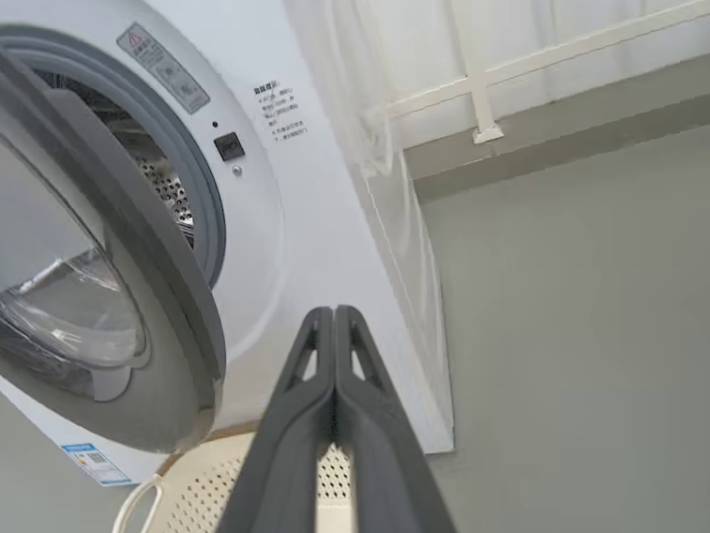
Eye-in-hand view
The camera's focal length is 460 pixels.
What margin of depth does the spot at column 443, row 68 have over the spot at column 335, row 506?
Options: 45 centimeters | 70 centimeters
70 centimeters
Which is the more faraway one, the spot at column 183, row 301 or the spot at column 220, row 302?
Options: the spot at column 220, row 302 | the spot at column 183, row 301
the spot at column 220, row 302
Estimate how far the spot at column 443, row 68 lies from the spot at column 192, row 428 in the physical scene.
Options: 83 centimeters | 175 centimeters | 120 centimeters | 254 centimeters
120 centimeters
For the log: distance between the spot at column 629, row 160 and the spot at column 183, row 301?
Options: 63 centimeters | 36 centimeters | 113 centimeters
113 centimeters
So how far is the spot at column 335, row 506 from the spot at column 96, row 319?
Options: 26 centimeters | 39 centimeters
39 centimeters
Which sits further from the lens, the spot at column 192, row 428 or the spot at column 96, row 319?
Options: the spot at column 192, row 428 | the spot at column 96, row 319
the spot at column 96, row 319
